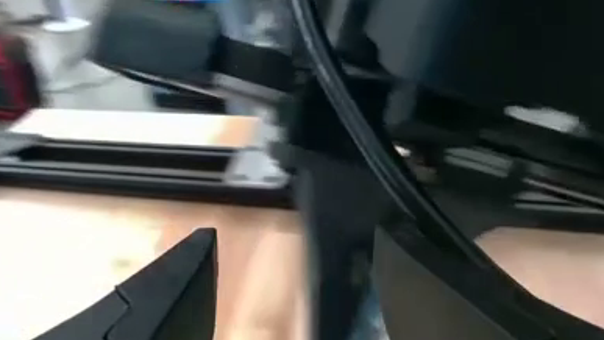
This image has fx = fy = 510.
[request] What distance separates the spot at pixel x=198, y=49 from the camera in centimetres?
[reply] 12.8 cm
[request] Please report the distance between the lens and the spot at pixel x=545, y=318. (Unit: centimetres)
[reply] 6.8 cm
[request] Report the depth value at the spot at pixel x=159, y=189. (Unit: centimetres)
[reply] 49.0 cm
